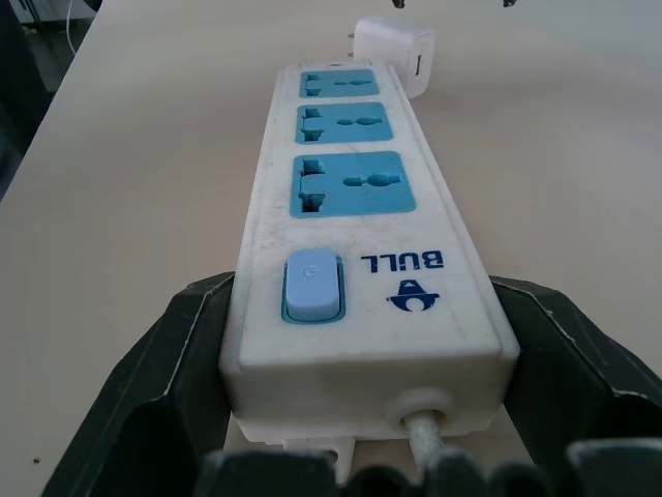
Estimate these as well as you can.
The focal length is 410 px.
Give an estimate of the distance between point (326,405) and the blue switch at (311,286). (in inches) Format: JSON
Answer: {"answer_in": 0.9}
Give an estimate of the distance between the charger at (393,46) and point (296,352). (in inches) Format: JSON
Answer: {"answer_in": 7.8}
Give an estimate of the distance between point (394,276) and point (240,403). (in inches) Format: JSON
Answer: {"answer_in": 1.5}
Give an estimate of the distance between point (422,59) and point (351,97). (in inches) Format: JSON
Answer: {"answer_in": 3.7}
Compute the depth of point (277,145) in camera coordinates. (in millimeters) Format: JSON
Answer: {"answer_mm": 132}
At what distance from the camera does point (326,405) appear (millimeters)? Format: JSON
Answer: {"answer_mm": 77}
